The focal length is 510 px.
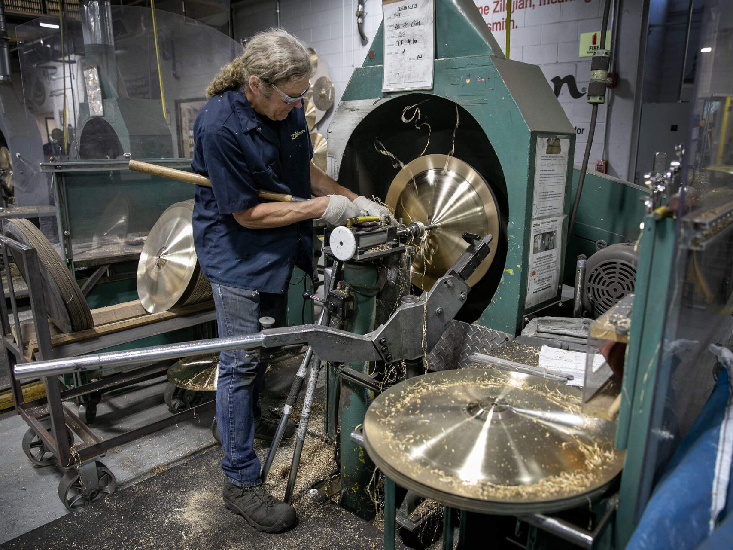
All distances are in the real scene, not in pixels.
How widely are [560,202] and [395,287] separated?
65 centimetres

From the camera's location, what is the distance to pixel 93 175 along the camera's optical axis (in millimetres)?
3099

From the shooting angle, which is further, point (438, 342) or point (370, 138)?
point (370, 138)

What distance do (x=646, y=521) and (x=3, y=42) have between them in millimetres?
7332

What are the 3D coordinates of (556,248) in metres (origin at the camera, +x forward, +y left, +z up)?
(1.80, -0.68, 0.10)

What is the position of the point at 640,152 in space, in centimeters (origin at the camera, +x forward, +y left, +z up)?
(390, -214, 95)

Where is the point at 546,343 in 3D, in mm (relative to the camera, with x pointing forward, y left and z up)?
(1577, -563, -214)

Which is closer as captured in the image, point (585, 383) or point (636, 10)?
point (585, 383)

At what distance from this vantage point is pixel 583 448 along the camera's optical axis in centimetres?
97

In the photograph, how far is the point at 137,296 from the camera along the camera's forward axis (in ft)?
10.6

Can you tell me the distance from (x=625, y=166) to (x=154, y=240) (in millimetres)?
3463

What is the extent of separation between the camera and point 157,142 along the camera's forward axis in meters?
4.04

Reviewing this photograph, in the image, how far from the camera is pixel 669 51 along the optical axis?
5.51 m

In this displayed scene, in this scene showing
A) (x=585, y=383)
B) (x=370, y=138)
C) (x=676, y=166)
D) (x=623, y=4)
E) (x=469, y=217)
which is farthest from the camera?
(x=623, y=4)

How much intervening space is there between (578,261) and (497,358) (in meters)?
0.59

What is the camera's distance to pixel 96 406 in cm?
281

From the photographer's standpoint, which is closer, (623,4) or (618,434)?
(618,434)

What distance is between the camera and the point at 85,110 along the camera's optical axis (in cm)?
410

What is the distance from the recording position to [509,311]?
1.68m

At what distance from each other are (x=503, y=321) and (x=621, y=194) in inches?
31.1

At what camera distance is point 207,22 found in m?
5.86

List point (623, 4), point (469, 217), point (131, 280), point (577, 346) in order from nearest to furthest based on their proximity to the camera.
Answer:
point (577, 346), point (469, 217), point (131, 280), point (623, 4)

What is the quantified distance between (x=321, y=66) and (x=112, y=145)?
2766 millimetres
